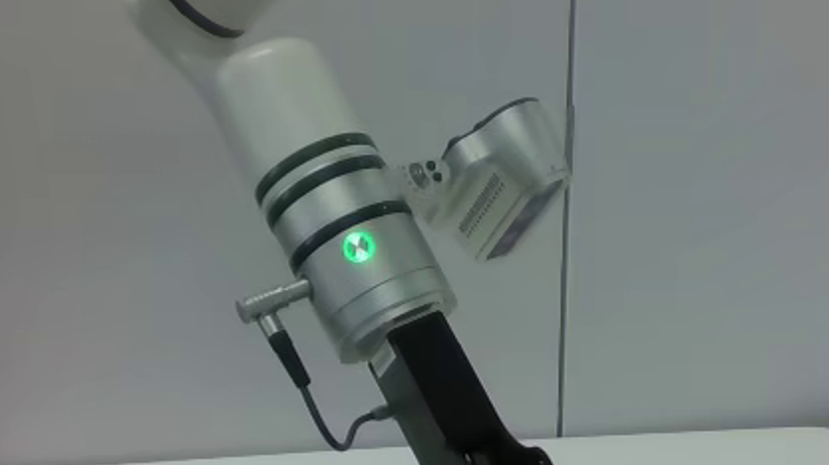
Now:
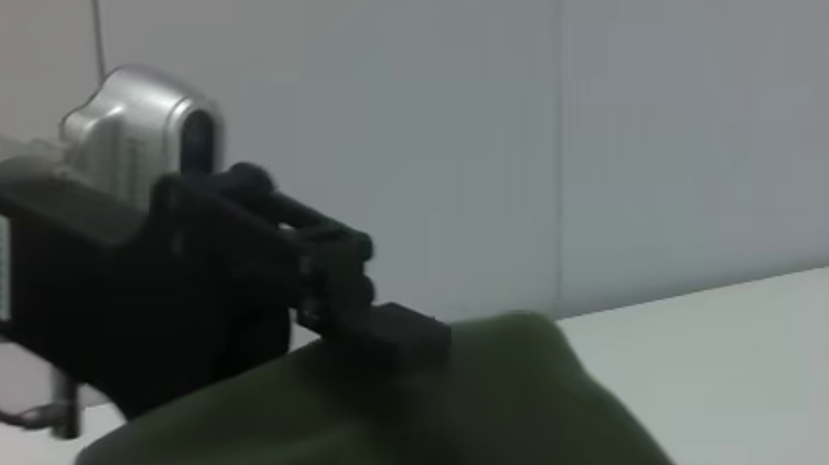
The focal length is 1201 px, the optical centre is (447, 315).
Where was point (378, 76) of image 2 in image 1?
out of view
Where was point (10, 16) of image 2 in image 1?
[489, 47]
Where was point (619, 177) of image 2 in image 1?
out of view
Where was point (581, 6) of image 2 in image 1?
out of view
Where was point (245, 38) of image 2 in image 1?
[719, 74]
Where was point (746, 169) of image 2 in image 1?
out of view
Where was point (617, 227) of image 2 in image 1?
out of view
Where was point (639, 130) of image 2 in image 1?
out of view
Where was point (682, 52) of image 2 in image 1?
out of view
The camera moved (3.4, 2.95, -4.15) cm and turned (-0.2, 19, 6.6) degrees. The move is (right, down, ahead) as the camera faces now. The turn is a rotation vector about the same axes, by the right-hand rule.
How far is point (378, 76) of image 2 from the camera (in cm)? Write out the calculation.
In image 1: out of view, so can't triangulate
Depth ≈ 94.0 cm
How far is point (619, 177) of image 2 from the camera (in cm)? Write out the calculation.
In image 1: out of view, so can't triangulate
Depth ≈ 109.8 cm
